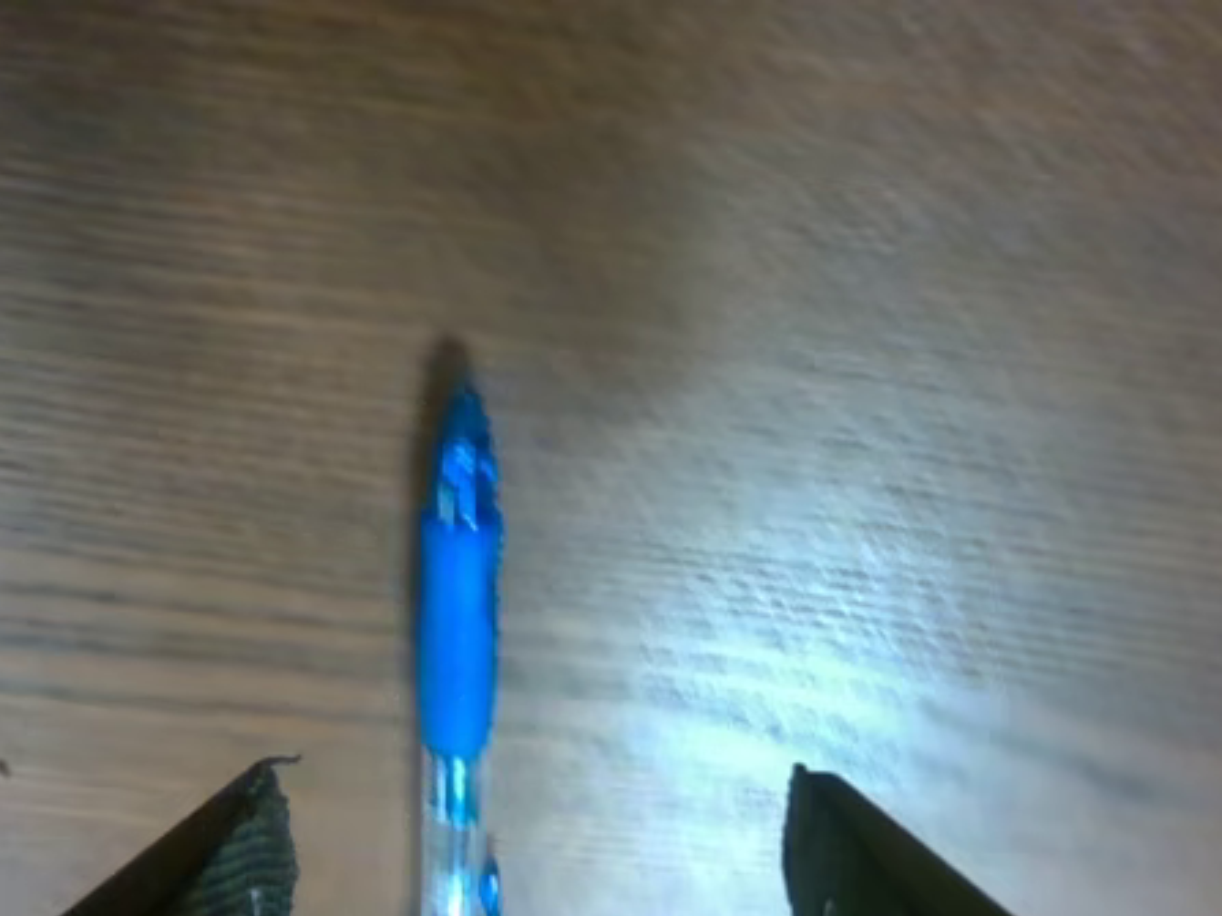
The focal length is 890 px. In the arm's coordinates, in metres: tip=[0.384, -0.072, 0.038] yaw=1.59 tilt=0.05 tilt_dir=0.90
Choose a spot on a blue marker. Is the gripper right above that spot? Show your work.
Blue marker: pixel (463, 520)
Going straight down, the gripper lands at: (532, 582)
Offset right in the image ≈ -0.010 m
Offset up in the image ≈ 0.016 m
Image right, in the arm's axes = (cos(yaw), sin(yaw)) = (cos(1.59), sin(1.59)) = (-0.019, 1.000)
Image up, in the arm's axes = (-sin(yaw), cos(yaw)) = (-1.000, -0.019)
Move = offset right · image right + offset up · image up = -0.010 · (-0.019, 1.000) + 0.016 · (-1.000, -0.019) = (-0.016, -0.010) m
Target = tip + move = (0.384, -0.072) + (-0.016, -0.010) = (0.368, -0.082) m
Distance to move = √((-0.016)² + (-0.010)²) = 0.019 m
Lined up (within 0.02 m)? 0.019 < 0.02, so yes
